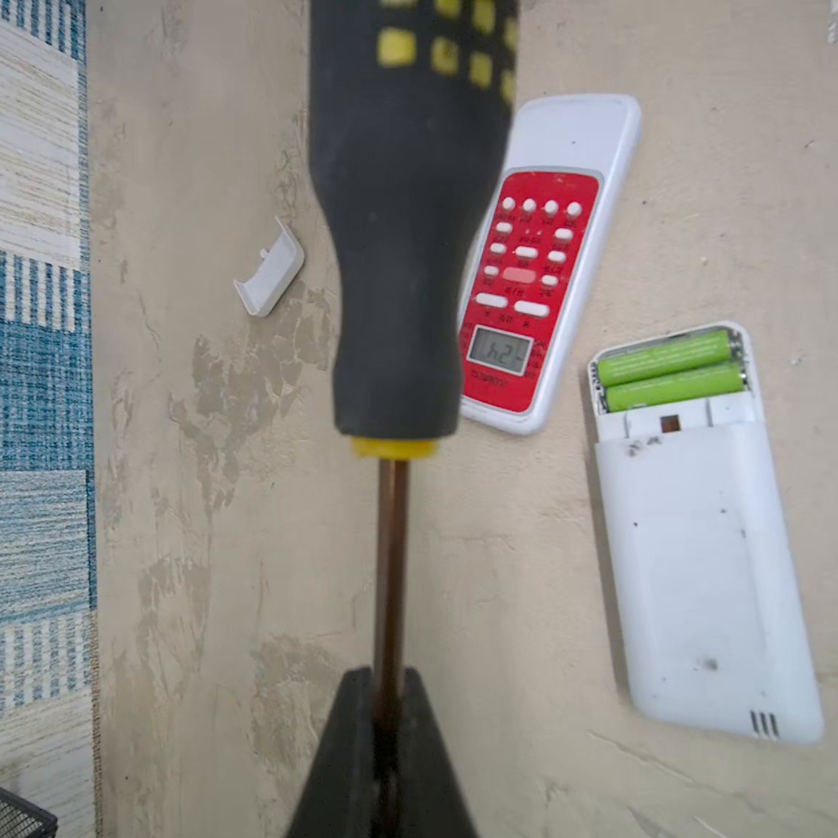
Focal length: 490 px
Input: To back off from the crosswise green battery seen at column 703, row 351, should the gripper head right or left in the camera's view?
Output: left
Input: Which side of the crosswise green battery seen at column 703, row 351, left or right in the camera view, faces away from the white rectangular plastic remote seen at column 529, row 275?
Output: right
